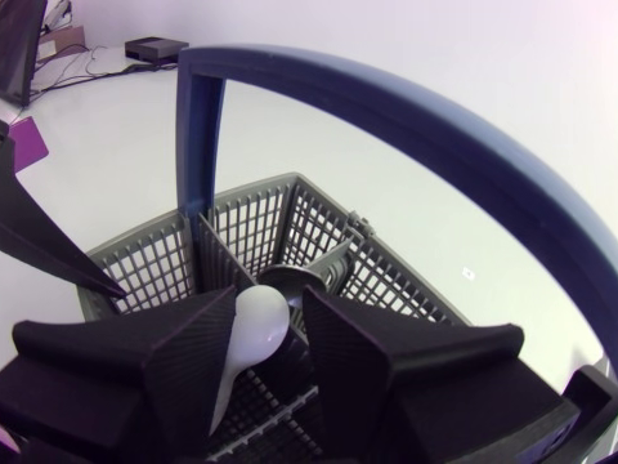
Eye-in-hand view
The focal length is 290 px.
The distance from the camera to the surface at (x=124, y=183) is 314 mm.
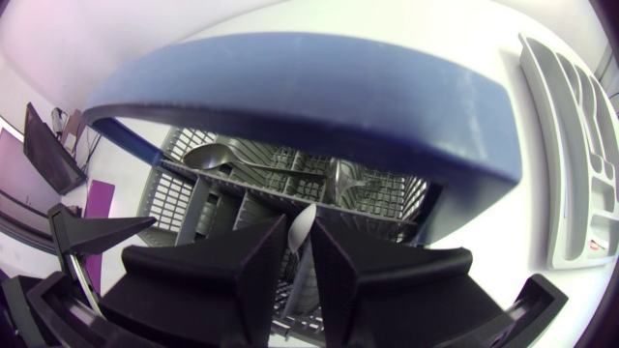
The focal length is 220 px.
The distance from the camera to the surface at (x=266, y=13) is 477 mm.
